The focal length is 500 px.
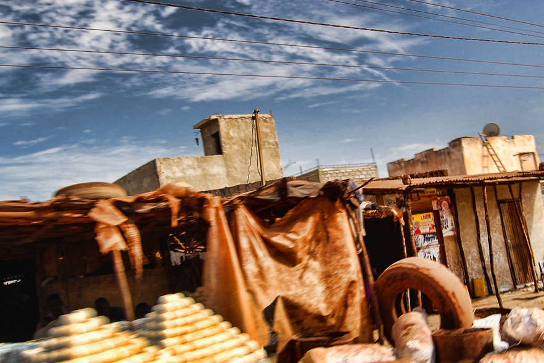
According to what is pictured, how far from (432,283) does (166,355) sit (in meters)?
4.33

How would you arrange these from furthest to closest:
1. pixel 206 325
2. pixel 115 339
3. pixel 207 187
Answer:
1. pixel 207 187
2. pixel 206 325
3. pixel 115 339

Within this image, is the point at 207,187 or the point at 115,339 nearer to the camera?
the point at 115,339

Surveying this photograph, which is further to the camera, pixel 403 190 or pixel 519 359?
pixel 403 190

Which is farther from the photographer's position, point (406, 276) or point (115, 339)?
point (406, 276)

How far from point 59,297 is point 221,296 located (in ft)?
14.0

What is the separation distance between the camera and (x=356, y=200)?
7.71m

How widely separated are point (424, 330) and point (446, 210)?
19.9 feet

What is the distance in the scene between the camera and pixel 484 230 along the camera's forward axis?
11.9 m

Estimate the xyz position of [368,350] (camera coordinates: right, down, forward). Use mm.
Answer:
(1170, 2062, 5879)

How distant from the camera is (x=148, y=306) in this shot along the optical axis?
31.2 feet

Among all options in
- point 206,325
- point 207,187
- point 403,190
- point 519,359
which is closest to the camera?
point 206,325

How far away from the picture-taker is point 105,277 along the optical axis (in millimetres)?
9573

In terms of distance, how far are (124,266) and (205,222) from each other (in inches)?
118

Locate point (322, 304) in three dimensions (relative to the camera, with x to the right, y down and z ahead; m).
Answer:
(0.73, 1.77, 7.05)

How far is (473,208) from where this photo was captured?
11.7m

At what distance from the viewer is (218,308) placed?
20.8ft

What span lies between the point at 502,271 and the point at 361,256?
619cm

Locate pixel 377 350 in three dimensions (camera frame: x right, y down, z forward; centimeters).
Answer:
(128, 207, 590)

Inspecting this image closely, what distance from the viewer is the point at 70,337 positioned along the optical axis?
119 inches

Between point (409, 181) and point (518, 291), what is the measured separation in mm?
5045

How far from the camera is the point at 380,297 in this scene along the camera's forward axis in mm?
7338

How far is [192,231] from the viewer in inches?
348
